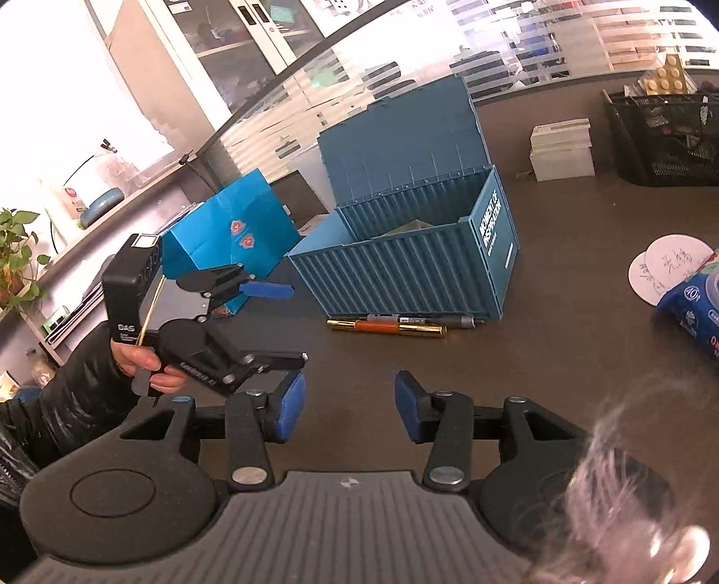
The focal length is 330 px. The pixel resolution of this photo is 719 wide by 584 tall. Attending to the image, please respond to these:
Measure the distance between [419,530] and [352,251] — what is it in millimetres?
277

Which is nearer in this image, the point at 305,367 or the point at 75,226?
the point at 305,367

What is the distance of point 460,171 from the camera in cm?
30.4

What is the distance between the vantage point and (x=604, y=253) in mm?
249

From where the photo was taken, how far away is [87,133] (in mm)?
838

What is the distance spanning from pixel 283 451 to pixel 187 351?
0.386 ft

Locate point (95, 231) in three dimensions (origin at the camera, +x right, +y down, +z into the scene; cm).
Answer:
(-79.1, -21.1, 83.0)

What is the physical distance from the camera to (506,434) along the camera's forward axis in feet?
0.25

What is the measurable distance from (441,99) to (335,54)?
357 mm

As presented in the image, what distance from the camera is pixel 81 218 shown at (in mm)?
792

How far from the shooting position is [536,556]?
0.03 meters

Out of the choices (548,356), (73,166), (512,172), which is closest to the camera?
(548,356)

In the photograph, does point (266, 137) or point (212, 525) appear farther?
point (266, 137)

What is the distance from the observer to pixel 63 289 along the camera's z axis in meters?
0.86

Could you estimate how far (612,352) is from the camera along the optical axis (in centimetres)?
17.7

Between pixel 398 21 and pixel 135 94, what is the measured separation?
3.822 ft

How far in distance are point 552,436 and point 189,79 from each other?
116.5cm

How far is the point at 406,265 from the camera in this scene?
281 mm

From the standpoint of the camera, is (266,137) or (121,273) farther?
(266,137)

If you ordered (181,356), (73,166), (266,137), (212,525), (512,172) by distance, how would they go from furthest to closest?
(73,166) → (266,137) → (512,172) → (181,356) → (212,525)

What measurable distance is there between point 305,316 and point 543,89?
483 mm

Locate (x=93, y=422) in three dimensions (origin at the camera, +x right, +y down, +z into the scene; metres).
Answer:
(-0.321, 0.158, 0.317)

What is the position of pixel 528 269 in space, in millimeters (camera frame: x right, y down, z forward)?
(177, -28, 293)
